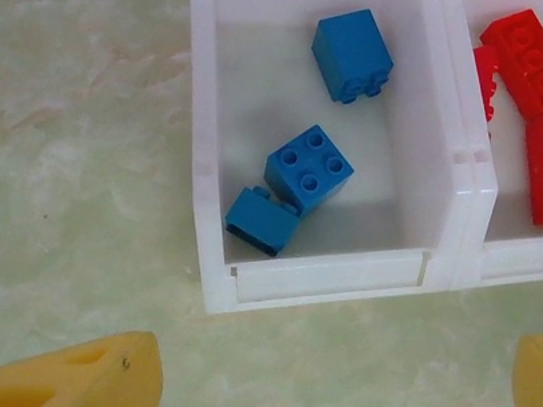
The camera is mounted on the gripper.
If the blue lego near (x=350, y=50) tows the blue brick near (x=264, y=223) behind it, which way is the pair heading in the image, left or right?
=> right
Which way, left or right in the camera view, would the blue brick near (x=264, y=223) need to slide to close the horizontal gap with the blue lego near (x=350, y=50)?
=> right
